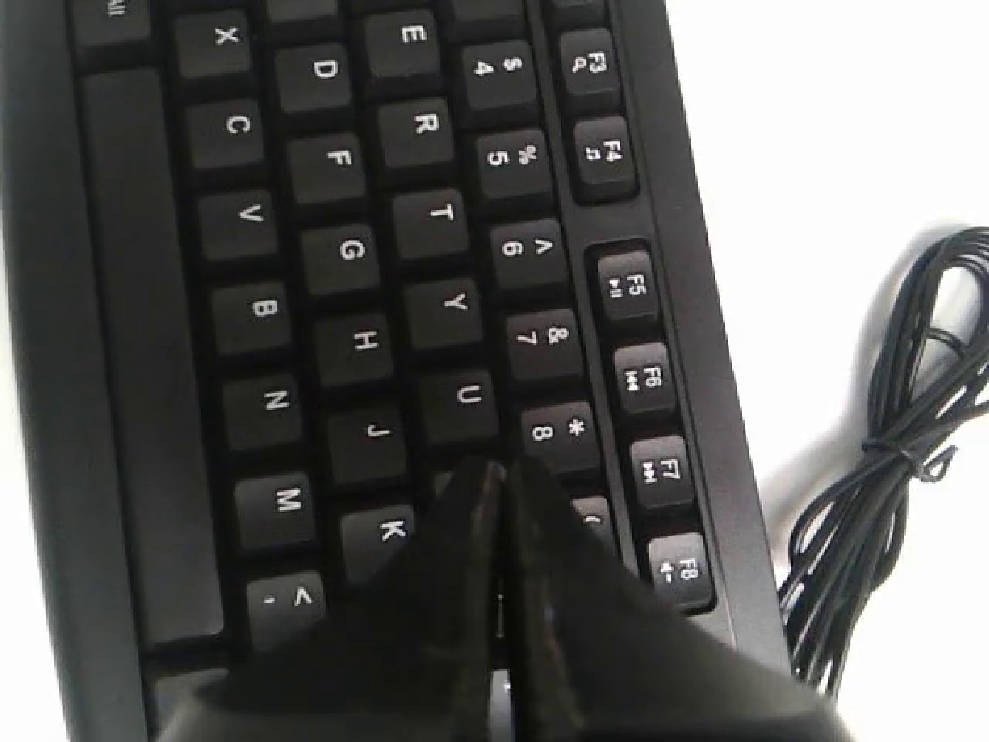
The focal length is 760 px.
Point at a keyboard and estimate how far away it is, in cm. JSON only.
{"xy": [337, 248], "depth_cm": 15.3}
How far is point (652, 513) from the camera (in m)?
0.152
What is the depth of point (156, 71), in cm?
15.5
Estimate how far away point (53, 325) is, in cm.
15.2
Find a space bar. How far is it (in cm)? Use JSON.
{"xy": [142, 282], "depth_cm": 15.1}
